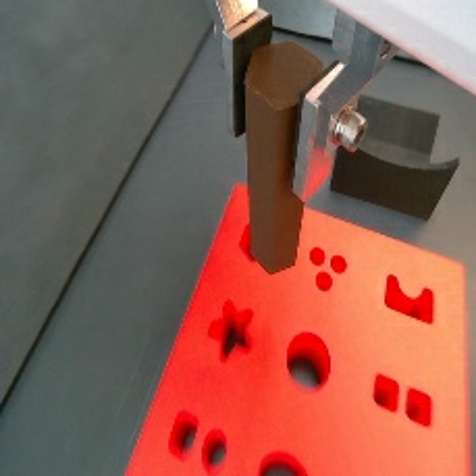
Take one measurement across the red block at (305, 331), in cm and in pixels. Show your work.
True size ≈ 24.0 cm
Edges: (181, 331), (464, 331)
Size in the image = 464 - 181 = 283 px
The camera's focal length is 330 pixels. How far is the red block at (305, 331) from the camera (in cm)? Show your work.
Depth = focal length × true size / size in the image = 330 × 24.0 / 283 = 28.0 cm
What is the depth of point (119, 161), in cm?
40.4
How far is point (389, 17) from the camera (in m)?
0.069
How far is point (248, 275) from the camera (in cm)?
30.0
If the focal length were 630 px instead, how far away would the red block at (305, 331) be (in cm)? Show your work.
Depth = focal length × true size / size in the image = 630 × 24.0 / 283 = 53.4 cm
